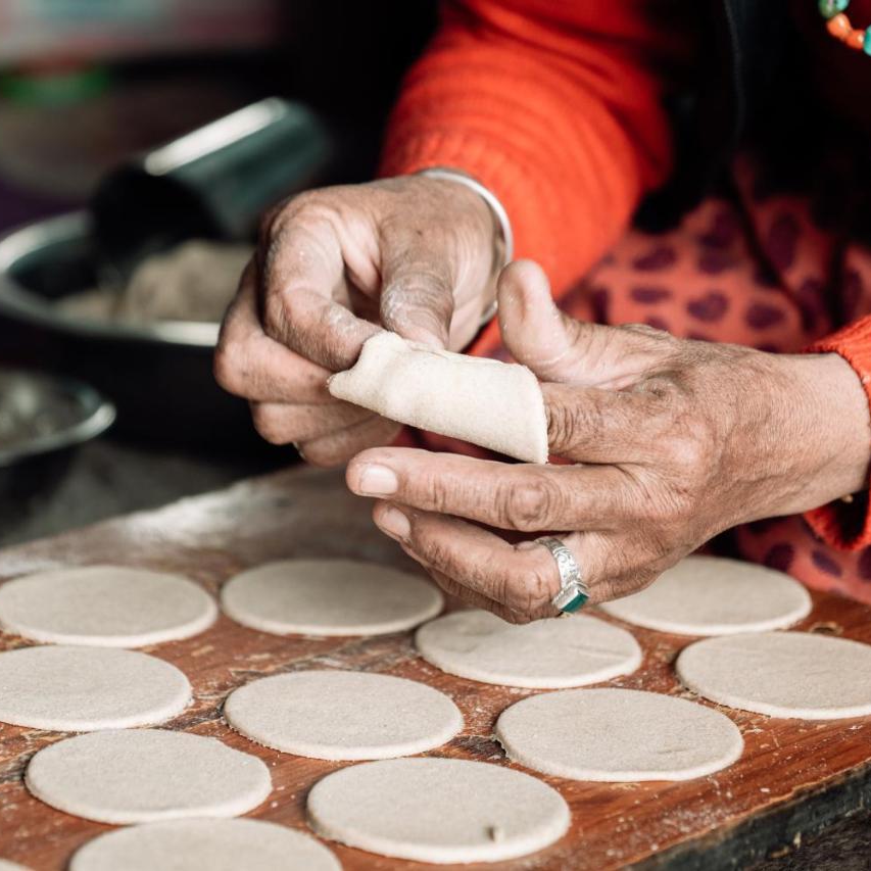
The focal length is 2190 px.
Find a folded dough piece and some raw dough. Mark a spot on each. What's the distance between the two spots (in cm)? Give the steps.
Folded dough piece: pixel (450, 395), depth ~ 80.9 cm
Raw dough: pixel (204, 849), depth ~ 76.0 cm
Difference in the image plane ~ 18.1 cm
Depth difference = 80.9 - 76.0 = 4.9 cm
Total distance = sqrt(difference in the image plane**2 + depth difference**2) = sqrt(18.1**2 + 4.9**2) = 18.8 cm
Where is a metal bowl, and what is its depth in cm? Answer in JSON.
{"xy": [109, 350], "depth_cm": 124.4}
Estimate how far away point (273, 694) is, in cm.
85.6
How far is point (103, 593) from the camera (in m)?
0.936
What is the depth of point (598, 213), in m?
1.053
